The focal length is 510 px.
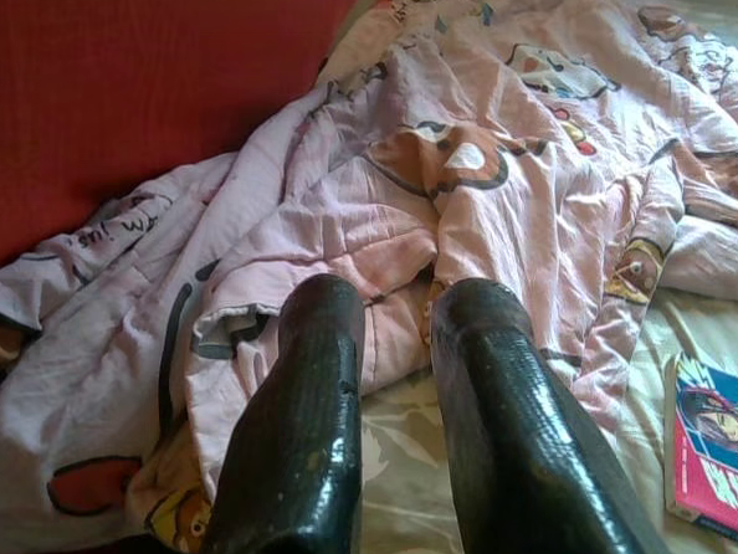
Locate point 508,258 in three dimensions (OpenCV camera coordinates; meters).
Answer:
(0.121, -0.016, 0.440)

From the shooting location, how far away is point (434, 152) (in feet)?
1.660

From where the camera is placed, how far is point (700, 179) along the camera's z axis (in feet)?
2.107

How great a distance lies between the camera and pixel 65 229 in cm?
39.3

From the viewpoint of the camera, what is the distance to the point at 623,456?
0.398 meters

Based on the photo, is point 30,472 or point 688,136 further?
point 688,136

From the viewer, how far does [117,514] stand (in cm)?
35.2

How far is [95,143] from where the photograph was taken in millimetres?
362

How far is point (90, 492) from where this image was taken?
33.6 cm

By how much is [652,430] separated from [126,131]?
487 mm

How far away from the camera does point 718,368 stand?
464 mm

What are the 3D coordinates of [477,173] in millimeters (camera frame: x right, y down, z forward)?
(100, -96, 465)

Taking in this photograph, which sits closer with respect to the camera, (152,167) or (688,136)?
(152,167)

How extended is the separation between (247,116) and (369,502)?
418 mm

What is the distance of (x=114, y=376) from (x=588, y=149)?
63.9 cm

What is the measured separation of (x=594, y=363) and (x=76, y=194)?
1.456 feet

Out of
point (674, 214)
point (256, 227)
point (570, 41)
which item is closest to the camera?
point (256, 227)

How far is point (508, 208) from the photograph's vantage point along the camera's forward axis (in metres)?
0.463

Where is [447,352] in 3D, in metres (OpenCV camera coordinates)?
(0.014, 0.013, 0.087)

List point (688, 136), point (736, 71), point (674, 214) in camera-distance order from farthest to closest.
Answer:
point (736, 71) → point (688, 136) → point (674, 214)

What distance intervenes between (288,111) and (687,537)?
1.885ft

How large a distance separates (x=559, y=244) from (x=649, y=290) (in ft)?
0.308

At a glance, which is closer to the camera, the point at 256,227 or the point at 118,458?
the point at 118,458
